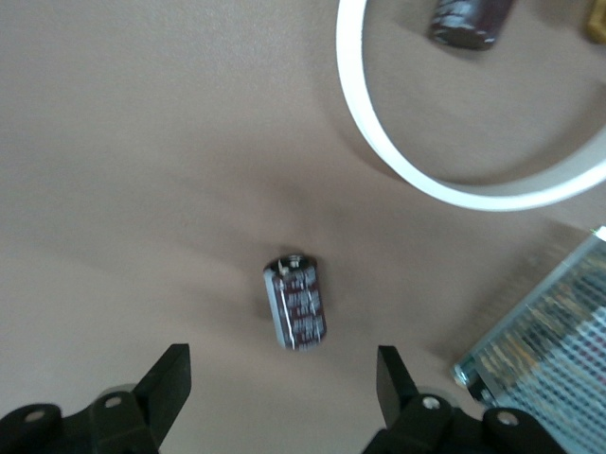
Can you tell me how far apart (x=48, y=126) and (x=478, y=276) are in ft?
0.83

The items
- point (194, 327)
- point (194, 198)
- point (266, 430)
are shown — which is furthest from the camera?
point (266, 430)

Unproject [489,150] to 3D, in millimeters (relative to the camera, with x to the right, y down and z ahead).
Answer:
(98, -43, 195)

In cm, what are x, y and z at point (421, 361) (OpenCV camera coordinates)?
(7.6, 8.6, 24.0)

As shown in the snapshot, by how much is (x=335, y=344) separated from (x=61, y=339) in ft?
0.57

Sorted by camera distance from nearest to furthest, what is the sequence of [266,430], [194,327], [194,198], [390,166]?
[390,166]
[194,198]
[194,327]
[266,430]

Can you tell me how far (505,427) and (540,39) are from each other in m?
0.18

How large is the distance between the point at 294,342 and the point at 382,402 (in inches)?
2.79

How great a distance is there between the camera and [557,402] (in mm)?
208

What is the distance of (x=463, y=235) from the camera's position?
211 millimetres

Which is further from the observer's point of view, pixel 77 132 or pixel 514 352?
pixel 514 352

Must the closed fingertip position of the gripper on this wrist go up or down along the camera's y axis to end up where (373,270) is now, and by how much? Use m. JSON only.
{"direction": "up", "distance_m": 0.038}

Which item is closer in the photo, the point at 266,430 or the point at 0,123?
the point at 0,123

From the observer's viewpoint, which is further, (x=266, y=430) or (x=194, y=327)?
(x=266, y=430)

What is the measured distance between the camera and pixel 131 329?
22.9 centimetres

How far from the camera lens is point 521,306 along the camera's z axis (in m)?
0.23

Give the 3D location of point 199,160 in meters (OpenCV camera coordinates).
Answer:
(-0.057, -0.038, 0.195)

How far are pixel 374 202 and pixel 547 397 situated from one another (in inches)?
5.88

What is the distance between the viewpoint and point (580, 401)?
209 millimetres

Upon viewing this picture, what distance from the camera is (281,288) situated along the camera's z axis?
0.647ft

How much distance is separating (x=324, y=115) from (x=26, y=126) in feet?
0.50

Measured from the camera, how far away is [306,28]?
17.4 cm

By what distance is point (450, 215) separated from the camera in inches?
8.14

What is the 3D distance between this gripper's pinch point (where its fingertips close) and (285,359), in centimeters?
7.8

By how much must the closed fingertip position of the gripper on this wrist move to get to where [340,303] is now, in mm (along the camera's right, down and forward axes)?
(31, -18, 61)

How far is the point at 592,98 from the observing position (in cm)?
18.7

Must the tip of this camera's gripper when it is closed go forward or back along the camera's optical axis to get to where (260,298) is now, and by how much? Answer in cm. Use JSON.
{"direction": "forward", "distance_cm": 5.9}
